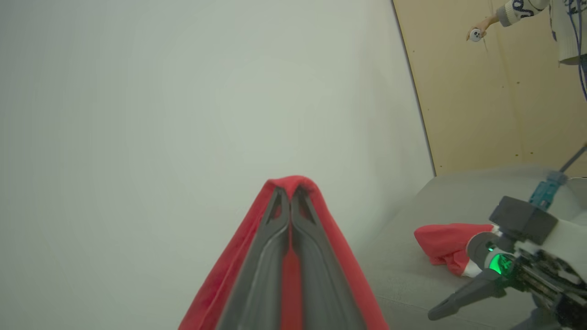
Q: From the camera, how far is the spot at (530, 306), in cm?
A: 37.0cm
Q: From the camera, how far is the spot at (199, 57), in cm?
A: 62.7cm
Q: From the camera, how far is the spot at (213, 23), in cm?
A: 64.2cm
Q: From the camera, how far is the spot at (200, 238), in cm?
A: 61.6cm
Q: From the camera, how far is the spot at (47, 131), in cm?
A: 41.2cm
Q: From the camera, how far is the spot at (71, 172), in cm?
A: 43.7cm
